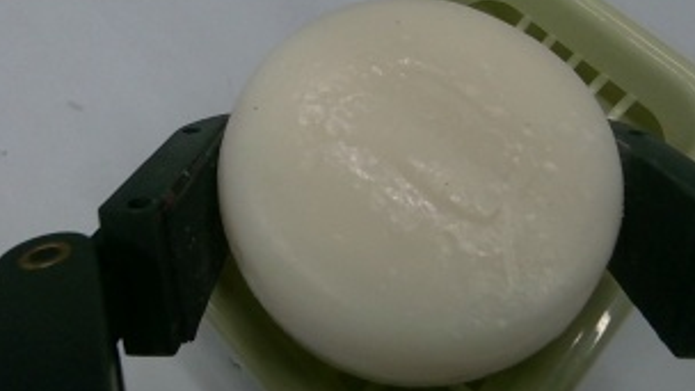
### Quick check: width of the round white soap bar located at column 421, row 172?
Something like 5.9 cm.

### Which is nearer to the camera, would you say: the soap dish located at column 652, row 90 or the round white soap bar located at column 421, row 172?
The round white soap bar, it seems.

